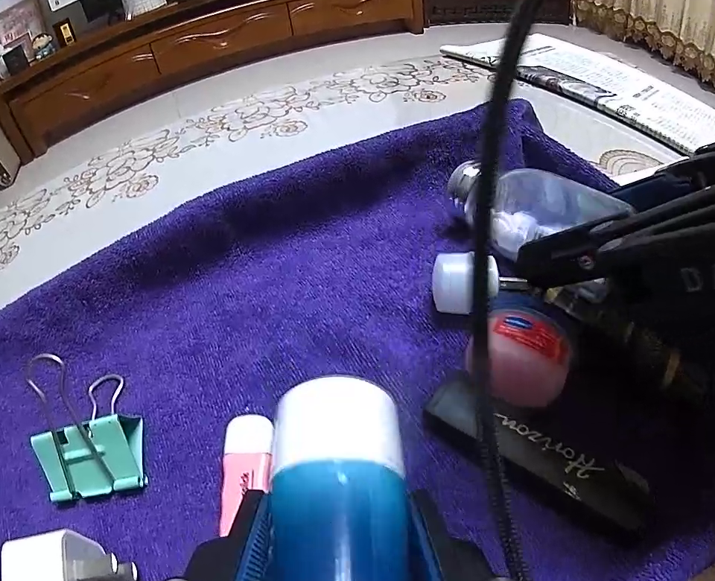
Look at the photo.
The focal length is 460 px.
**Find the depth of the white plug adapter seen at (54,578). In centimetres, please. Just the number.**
9.0

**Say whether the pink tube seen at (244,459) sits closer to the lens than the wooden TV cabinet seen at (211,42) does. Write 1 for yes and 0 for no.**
1

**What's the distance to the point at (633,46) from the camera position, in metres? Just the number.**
2.011

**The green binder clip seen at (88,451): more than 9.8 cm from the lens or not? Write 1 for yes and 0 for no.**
1

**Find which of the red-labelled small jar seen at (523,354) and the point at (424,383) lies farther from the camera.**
point at (424,383)

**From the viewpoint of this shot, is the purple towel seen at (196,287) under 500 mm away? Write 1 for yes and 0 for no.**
1

